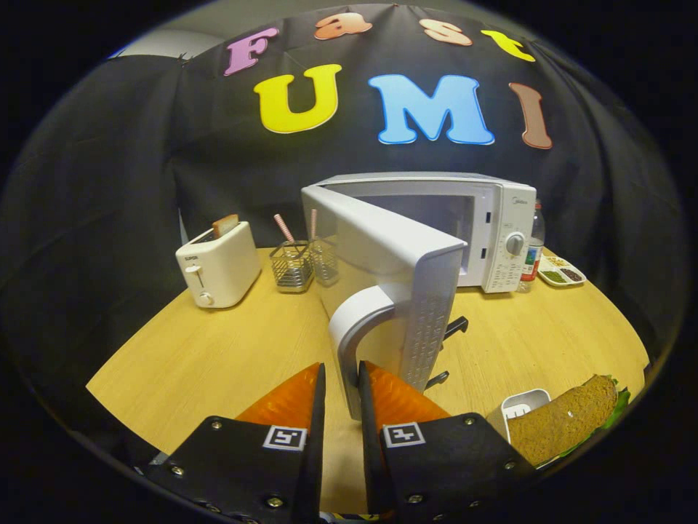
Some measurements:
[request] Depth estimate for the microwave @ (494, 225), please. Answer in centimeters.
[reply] 36.4 cm
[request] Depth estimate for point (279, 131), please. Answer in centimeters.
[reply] 65.5 cm
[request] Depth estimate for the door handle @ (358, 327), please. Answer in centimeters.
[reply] 12.0 cm
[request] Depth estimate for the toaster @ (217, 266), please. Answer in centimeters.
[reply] 44.0 cm
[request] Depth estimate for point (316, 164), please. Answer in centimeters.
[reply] 69.3 cm
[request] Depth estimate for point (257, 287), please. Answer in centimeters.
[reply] 56.0 cm
